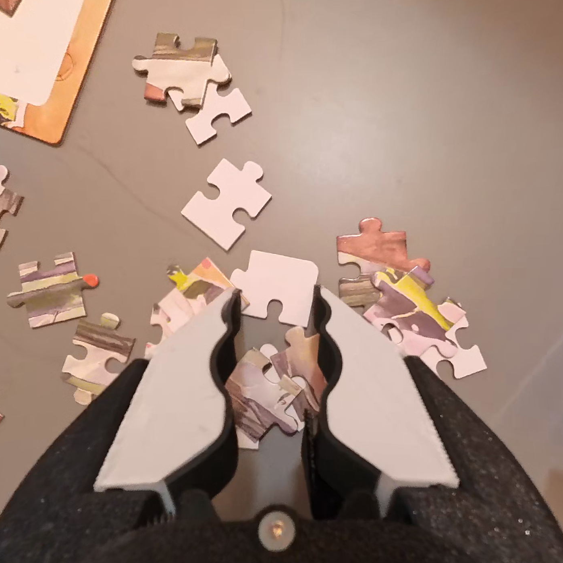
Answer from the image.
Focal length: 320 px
[request] Tell me how far into the scene the spot at (322,380) sits, measured from the camera. Give it in inches.
[reply] ~5.8 inches.
[request] How far off is the spot at (505,9) from the spot at (225,270) (inches)?
[reply] ~6.9 inches.
[request] what depth is the spot at (124,322) at
Give it in inches.
[reply] ~6.4 inches.
[request] distance from camera to the spot at (192,98) (inches)?
[reply] ~6.8 inches.
